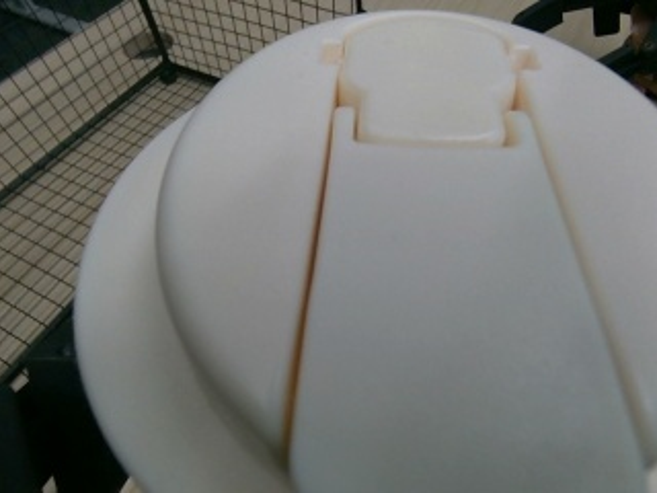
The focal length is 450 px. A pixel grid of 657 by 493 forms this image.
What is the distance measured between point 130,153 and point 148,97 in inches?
2.70

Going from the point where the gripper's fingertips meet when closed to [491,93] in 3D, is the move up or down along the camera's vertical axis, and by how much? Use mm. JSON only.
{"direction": "up", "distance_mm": 31}

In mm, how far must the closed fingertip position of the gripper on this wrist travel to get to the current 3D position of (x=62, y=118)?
392

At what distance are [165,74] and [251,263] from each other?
41.5 cm

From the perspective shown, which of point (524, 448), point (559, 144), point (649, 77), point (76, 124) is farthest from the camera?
point (76, 124)

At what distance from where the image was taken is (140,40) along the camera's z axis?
1.509 ft

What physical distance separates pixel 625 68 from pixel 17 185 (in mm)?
438

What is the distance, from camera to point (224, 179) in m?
0.062

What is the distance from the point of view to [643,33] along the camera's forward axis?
0.276 meters

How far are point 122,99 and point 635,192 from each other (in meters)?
0.427

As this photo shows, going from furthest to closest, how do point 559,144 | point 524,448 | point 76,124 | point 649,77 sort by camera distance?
point 76,124
point 649,77
point 559,144
point 524,448

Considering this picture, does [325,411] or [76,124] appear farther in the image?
[76,124]

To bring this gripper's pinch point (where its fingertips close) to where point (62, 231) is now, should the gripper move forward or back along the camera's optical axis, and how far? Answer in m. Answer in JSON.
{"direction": "forward", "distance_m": 0.211}

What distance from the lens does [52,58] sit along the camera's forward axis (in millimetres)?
447

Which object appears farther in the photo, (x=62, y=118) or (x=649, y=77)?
(x=62, y=118)

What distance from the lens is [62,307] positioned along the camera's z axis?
11.38 inches

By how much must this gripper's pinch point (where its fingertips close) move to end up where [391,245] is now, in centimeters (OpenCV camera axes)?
(-0.9, -0.8, -6.0)

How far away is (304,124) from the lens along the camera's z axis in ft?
0.218

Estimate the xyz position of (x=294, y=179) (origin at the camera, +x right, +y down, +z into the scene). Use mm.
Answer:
(-4, -9, 60)

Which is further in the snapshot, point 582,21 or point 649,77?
point 582,21

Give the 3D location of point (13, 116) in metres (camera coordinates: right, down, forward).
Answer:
(-0.273, -0.113, 0.401)

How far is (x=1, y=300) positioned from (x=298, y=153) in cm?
31.3

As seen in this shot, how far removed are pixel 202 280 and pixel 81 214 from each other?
12.66 inches

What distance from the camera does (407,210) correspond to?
0.182 feet

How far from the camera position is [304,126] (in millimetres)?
66

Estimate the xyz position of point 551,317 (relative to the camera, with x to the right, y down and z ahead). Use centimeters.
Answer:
(2.4, 0.8, 4.7)

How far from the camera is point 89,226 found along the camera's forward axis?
32.3 centimetres
